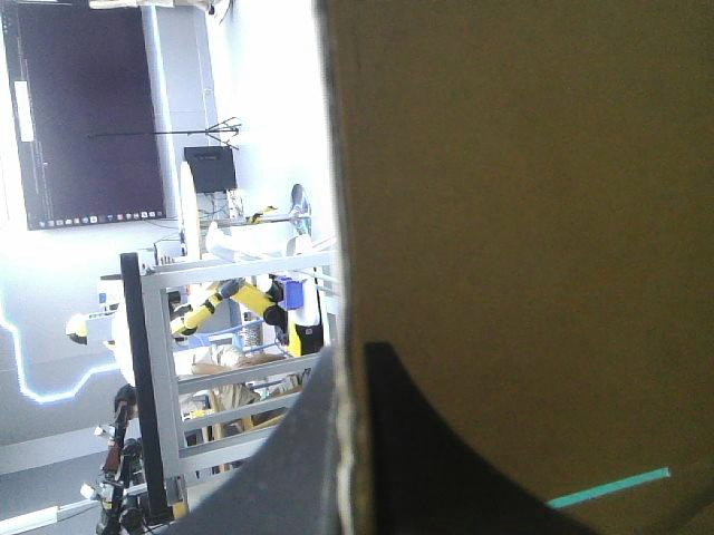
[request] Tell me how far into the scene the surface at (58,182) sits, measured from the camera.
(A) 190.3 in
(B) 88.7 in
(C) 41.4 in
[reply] (A)
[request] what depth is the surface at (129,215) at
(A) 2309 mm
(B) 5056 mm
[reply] (B)
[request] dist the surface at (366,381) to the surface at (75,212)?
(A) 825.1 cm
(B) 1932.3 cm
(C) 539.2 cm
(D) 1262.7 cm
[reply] (C)
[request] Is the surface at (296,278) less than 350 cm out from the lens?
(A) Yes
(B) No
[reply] (A)
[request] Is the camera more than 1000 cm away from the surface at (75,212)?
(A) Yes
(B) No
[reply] (B)
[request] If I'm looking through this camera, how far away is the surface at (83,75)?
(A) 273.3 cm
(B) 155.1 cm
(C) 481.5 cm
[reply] (C)
